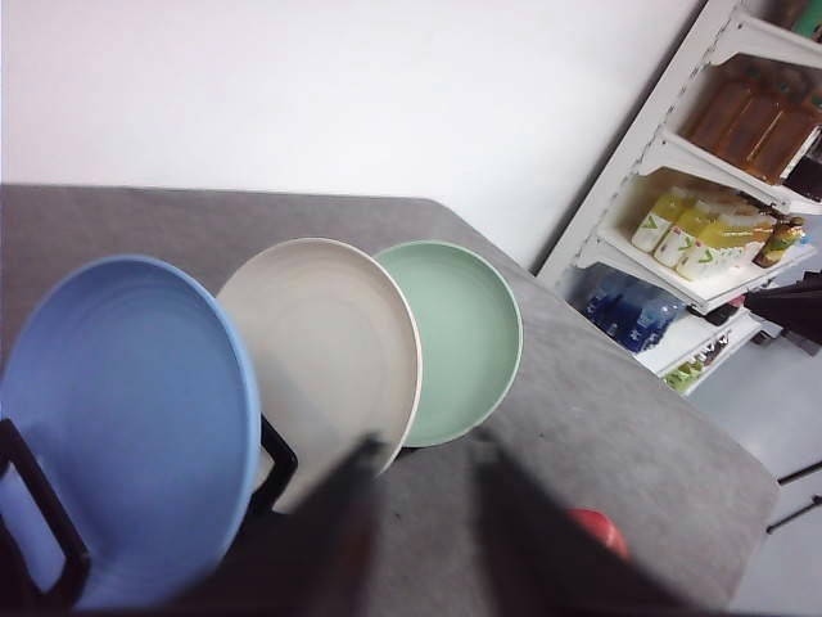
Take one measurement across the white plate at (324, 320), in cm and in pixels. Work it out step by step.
Real span ≈ 16.3 cm
Edge pixels: (297, 240), (353, 445)
Span in pixels = √((353 - 297)² + (445 - 240)²) = 213 px
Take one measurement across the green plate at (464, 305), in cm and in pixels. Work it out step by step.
Real span ≈ 18.6 cm
Edge pixels: (441, 244), (470, 428)
Span in pixels = √((470 - 441)² + (428 - 244)²) = 186 px
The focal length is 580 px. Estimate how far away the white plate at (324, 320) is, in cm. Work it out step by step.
Depth = focal length · real span / span in pixels = 580 · 16.3 / 213 = 44.4 cm
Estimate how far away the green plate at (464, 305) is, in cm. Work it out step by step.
Depth = focal length · real span / span in pixels = 580 · 18.6 / 186 = 58.0 cm
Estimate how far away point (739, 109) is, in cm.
154.7
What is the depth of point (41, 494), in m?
0.313
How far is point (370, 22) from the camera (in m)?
0.824
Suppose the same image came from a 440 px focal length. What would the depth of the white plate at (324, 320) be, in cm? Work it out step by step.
Depth = focal length · real span / span in pixels = 440 · 16.3 / 213 = 33.7 cm
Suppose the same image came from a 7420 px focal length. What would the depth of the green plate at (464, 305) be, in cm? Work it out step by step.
Depth = focal length · real span / span in pixels = 7420 · 18.6 / 186 = 742.0 cm
